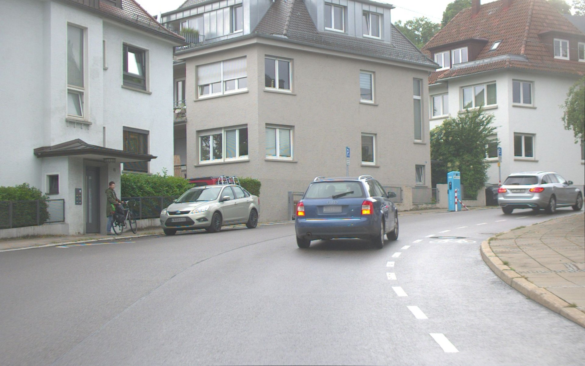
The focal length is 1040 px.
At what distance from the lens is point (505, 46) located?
62.1m

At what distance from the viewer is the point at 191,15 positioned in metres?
52.4

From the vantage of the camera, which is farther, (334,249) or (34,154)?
(34,154)

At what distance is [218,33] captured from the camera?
168 feet

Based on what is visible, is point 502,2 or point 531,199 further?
point 502,2

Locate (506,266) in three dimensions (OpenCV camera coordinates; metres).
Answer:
(3.22, 1.28, 15.56)

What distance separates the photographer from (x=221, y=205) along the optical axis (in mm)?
31412

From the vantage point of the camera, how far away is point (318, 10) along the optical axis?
48998mm

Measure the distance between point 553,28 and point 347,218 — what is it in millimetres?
45835

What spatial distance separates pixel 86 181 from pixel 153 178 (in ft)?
13.4

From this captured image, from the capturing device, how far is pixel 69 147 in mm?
32962

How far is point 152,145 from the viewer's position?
38.7 meters

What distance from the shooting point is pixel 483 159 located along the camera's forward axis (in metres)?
54.2

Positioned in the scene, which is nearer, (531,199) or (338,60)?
(531,199)

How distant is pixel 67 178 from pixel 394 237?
53.3 feet

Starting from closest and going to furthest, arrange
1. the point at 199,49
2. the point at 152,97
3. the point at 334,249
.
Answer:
the point at 334,249
the point at 152,97
the point at 199,49

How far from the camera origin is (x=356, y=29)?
50458mm

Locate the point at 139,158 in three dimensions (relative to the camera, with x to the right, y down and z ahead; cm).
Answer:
(-497, -69, 3434)

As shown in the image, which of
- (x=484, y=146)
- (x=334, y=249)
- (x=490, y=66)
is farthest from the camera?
(x=490, y=66)

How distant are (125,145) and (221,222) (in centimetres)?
679

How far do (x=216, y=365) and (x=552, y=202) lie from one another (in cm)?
2842

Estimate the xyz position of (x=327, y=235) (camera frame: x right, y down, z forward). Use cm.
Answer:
(69, 105, 1973)

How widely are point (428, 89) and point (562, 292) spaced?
138ft
